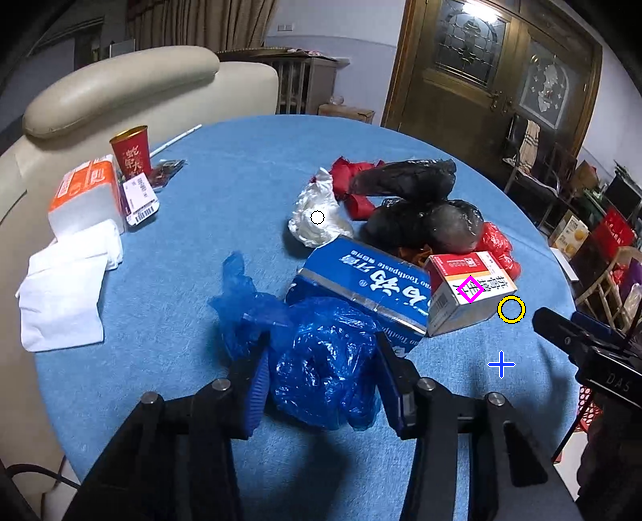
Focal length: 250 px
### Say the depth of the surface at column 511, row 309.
21.1 cm

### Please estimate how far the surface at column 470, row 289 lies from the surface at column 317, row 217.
14.2 cm

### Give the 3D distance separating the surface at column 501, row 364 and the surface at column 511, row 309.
7.6 cm

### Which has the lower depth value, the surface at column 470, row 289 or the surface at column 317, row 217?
The surface at column 470, row 289

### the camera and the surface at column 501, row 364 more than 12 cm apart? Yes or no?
Yes

